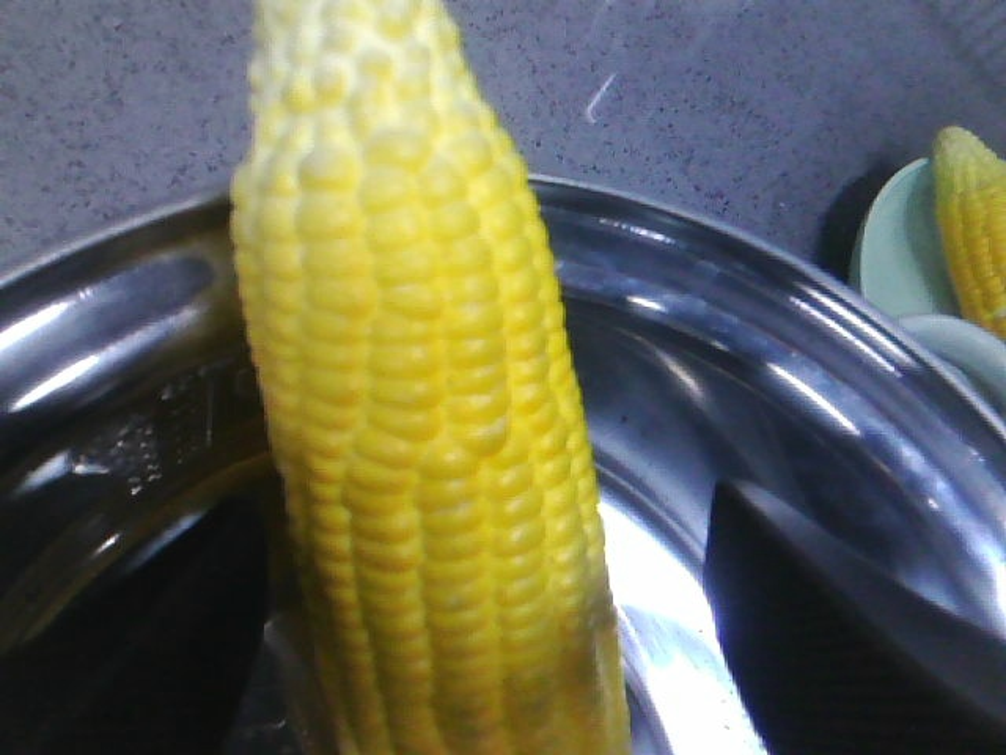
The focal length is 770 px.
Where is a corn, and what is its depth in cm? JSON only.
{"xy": [400, 287], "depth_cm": 8.5}
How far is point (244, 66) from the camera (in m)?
0.28
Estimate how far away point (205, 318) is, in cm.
11.1
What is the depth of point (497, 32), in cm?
32.3
